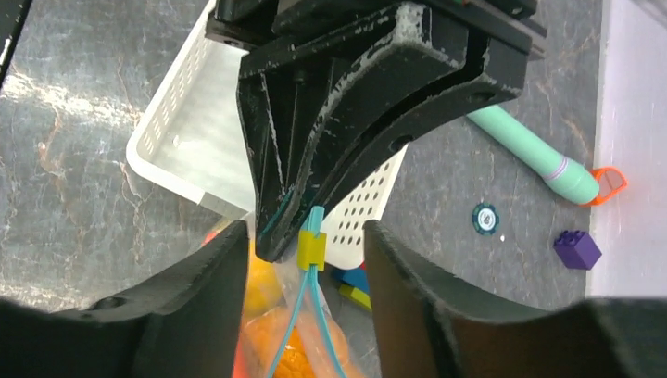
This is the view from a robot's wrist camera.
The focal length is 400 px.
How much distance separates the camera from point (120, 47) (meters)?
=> Approximately 0.362 m.
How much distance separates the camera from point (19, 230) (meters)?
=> Approximately 0.318 m.
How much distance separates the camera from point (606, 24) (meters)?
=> Approximately 0.634 m.
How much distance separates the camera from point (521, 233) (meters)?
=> Approximately 0.524 m.
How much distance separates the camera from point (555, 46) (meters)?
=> Approximately 0.585 m.
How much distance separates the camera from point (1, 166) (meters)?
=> Approximately 0.317 m.
